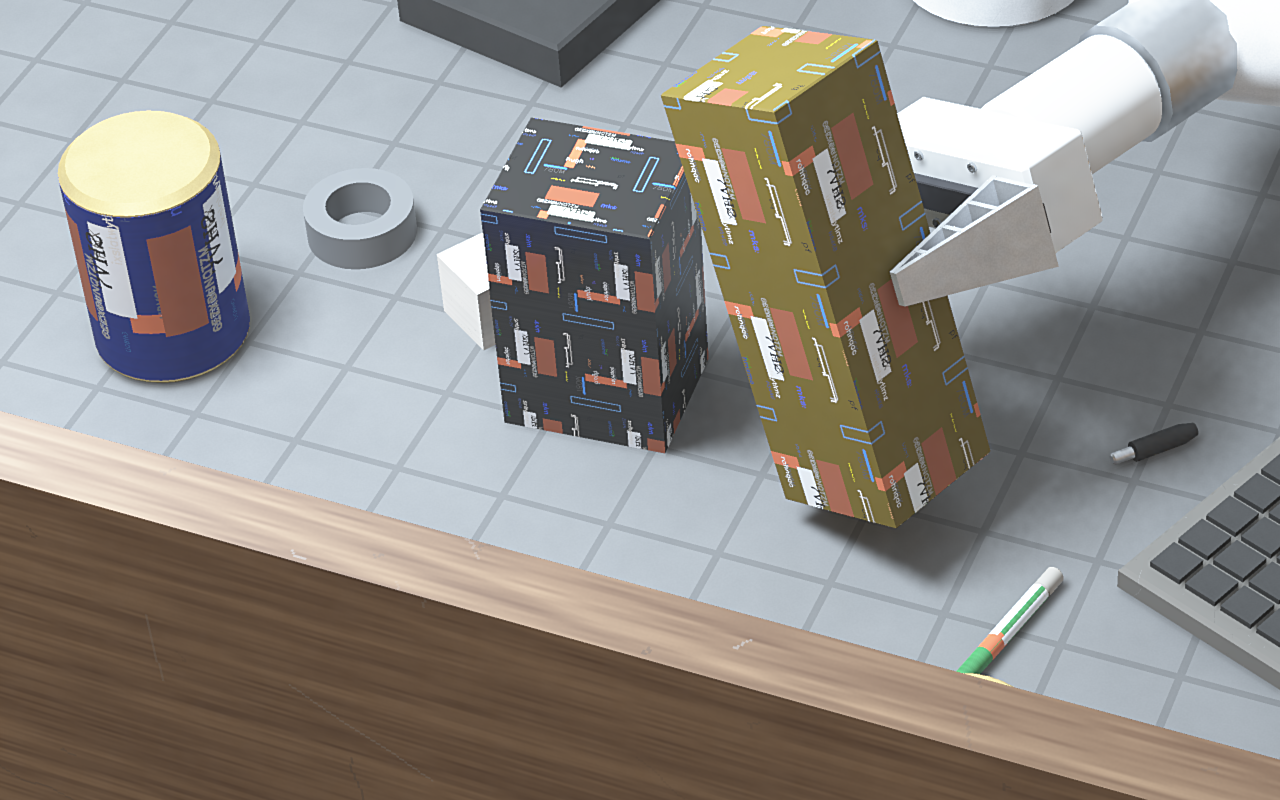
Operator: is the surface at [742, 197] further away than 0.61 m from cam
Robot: Yes.
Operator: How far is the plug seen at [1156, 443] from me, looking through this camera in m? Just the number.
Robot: 1.52
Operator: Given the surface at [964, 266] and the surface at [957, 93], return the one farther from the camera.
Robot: surface at [957, 93]
